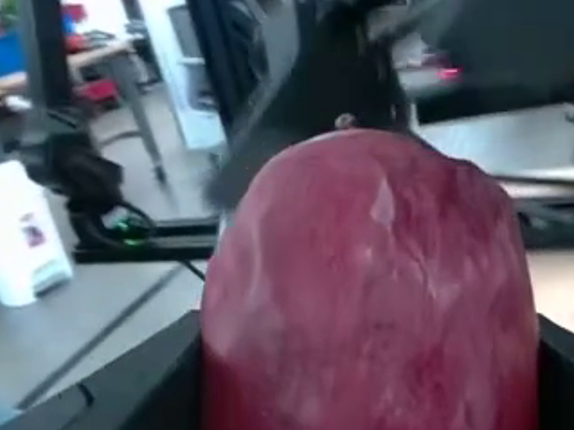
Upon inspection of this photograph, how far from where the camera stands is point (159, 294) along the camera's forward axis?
2.532m

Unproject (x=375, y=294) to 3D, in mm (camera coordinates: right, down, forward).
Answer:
(12, 11, 80)

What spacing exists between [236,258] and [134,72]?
4.258 m

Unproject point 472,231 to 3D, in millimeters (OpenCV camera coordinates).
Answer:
(27, 2, 85)

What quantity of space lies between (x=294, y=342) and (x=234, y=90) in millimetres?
457

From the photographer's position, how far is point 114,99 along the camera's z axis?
4238 millimetres

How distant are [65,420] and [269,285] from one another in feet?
0.104

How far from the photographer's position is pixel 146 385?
7.5 cm

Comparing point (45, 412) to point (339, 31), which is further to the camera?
point (339, 31)

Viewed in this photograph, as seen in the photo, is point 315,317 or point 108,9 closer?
point 315,317

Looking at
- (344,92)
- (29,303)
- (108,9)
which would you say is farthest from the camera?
(108,9)

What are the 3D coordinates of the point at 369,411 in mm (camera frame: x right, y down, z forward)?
(11, 26, 77)

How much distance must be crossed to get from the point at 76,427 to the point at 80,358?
2.308 metres

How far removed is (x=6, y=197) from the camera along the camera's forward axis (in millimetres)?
2607

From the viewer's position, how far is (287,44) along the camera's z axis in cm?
17.1

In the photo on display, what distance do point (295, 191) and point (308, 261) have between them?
0.011 meters

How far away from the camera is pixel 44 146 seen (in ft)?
2.027

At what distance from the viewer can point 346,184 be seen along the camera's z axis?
0.086m

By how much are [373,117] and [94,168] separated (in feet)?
1.686

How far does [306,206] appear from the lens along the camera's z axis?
0.086 m

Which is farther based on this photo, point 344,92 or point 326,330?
point 344,92

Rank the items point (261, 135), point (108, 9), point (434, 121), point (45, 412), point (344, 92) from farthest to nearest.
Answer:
point (108, 9)
point (434, 121)
point (344, 92)
point (261, 135)
point (45, 412)

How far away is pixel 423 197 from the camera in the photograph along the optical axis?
8.5 centimetres
